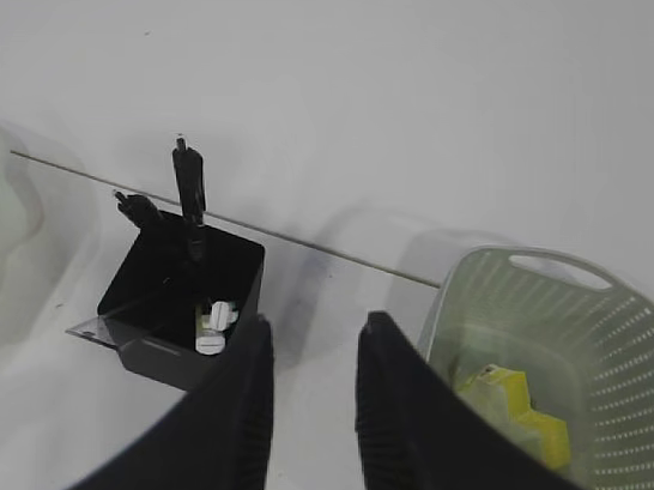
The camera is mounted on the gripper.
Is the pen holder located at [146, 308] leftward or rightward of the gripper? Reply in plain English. To grasp the pen holder located at [146, 308], the jaws have to slide left.
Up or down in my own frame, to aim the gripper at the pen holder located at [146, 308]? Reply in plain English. To aim directly at the pen holder located at [146, 308], the end effector must shift, in its own frame, down.
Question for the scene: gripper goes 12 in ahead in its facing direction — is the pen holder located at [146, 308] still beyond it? nope
